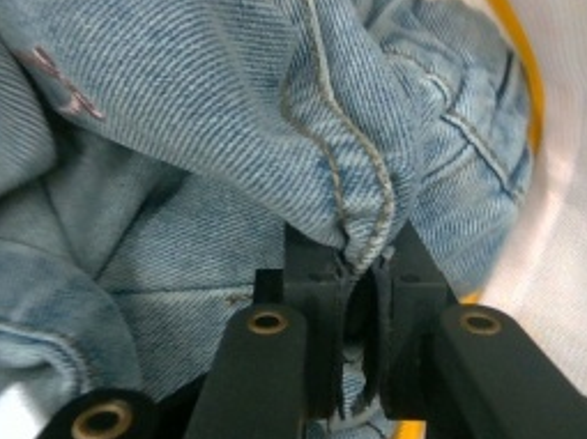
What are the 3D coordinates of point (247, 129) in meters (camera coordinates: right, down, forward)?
(-0.008, -0.015, 0.084)

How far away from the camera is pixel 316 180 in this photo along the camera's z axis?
8.8 cm

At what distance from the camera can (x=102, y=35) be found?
7.8 cm

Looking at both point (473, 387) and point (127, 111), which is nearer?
point (473, 387)

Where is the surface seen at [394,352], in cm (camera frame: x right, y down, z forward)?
(1.6, 2.1, 7.8)

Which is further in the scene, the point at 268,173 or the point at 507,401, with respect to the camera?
the point at 268,173

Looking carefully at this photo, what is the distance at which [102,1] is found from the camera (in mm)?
78

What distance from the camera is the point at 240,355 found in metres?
0.063

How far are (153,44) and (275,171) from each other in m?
0.028

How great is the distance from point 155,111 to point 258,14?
0.024 metres

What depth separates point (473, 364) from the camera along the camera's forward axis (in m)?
0.061

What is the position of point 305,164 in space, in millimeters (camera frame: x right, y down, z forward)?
(2, -10, 87)

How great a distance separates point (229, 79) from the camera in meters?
0.082

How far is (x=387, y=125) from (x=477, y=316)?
0.038 meters

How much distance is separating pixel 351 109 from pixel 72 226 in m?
0.062

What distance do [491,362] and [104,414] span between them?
0.047 metres

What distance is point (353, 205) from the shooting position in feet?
0.289

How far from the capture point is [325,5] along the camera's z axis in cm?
9.1

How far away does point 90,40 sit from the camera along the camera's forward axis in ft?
0.258

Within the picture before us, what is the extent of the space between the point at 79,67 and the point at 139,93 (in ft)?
0.037
